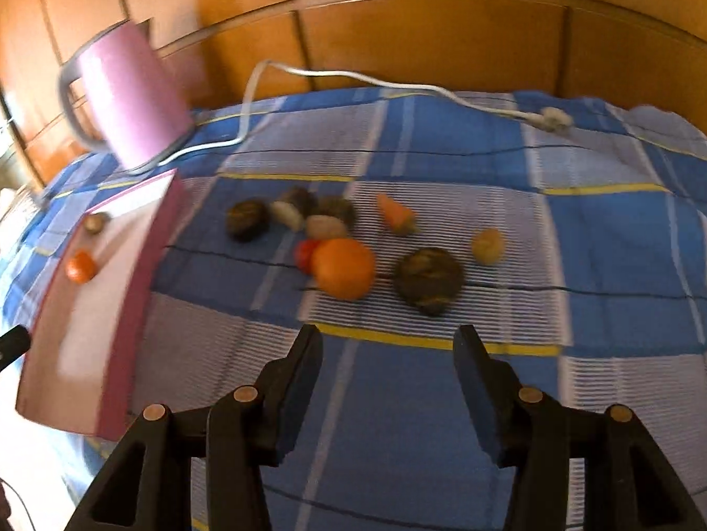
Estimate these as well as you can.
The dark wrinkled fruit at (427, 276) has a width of four centimetres.
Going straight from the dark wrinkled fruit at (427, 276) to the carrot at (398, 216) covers seven centimetres.
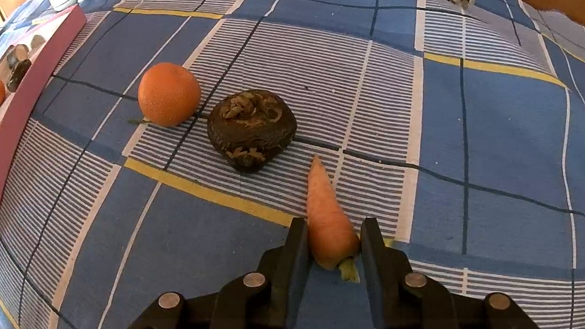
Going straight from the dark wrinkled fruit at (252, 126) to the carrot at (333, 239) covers seven centimetres.
